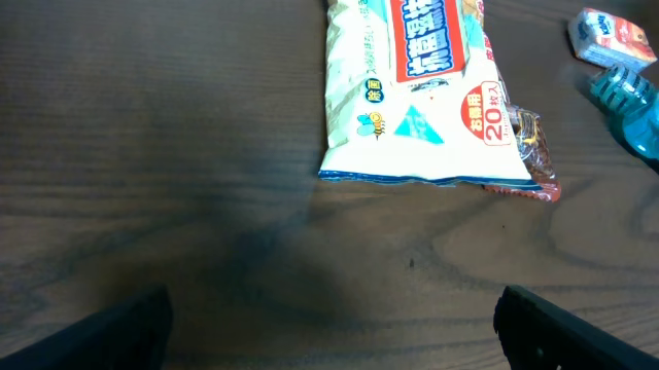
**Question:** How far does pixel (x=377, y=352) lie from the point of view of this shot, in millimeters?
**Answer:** Roughly 168 millimeters.

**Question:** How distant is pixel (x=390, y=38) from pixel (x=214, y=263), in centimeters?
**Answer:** The distance is about 17.6 centimeters.

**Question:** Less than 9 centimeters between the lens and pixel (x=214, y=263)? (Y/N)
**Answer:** N

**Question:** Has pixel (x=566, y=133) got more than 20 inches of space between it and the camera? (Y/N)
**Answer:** N

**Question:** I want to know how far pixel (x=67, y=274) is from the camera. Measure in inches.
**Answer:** Looks like 5.7 inches.

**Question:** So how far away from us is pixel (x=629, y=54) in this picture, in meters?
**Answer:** It's roughly 0.324 meters from the lens.

